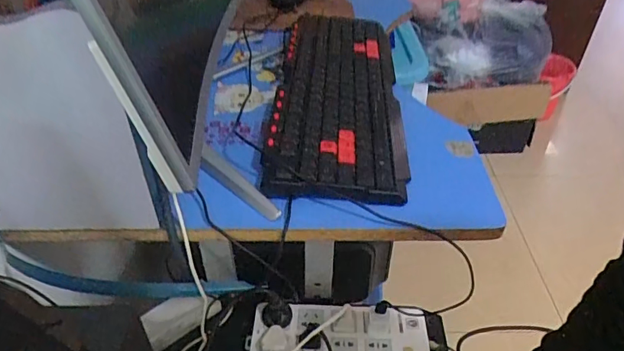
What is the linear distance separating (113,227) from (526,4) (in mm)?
1550

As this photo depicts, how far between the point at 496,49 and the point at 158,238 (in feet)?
4.168

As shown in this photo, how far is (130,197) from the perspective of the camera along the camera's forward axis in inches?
16.37

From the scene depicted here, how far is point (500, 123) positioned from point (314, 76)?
108.1 centimetres

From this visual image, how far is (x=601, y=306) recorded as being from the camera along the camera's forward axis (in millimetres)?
290

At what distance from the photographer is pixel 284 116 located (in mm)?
549

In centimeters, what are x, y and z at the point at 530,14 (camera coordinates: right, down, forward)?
(70.7, -52.2, 152.2)

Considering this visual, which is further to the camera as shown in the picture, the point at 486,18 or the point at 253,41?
the point at 486,18

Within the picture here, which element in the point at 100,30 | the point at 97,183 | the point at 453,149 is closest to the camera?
the point at 100,30

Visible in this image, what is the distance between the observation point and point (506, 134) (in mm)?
1543

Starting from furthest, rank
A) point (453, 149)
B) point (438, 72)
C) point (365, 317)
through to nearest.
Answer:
1. point (438, 72)
2. point (365, 317)
3. point (453, 149)

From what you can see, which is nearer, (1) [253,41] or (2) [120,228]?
(2) [120,228]

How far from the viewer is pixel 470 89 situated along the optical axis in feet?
4.760

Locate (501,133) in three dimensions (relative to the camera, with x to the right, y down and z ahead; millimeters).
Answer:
(622, -137, 1533)

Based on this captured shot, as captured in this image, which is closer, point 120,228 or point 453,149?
point 120,228

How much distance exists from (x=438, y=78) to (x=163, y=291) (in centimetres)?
115.8

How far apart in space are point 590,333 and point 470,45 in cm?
129.1

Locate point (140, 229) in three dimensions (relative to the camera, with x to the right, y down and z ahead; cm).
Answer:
(-15.6, 4.9, 43.8)

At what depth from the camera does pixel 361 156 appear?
1.636 ft

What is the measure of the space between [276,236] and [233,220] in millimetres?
66

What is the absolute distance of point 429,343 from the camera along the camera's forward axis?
0.601 metres

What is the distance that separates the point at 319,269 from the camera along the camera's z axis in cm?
67.6

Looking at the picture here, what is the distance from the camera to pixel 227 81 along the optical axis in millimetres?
670
